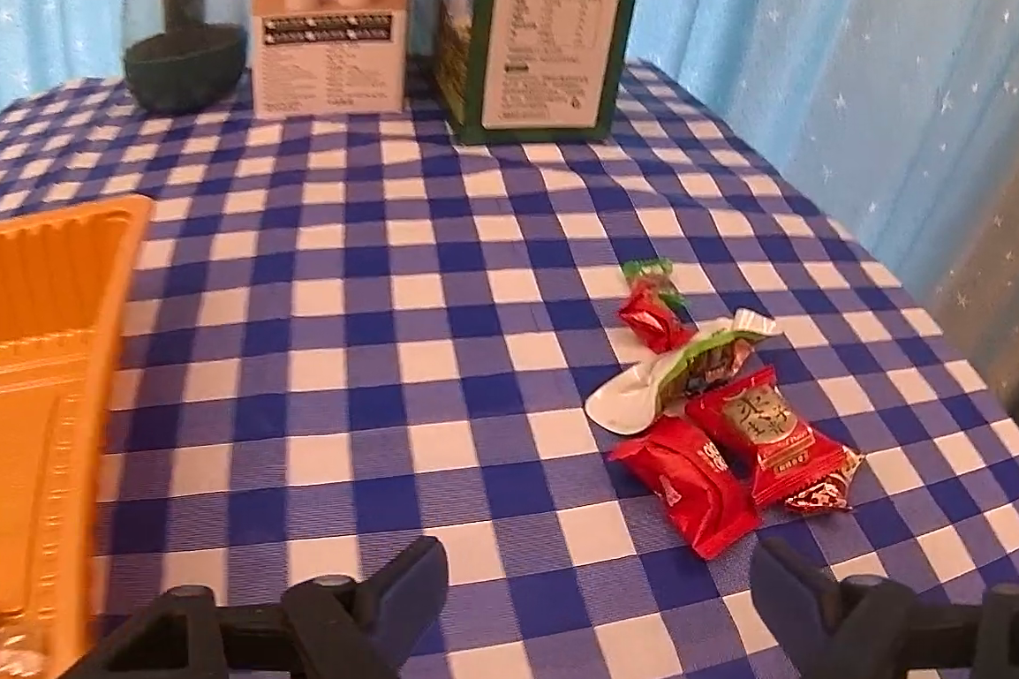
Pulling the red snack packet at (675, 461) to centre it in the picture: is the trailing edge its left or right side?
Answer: Right
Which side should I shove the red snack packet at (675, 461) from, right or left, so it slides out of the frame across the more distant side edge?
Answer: Right
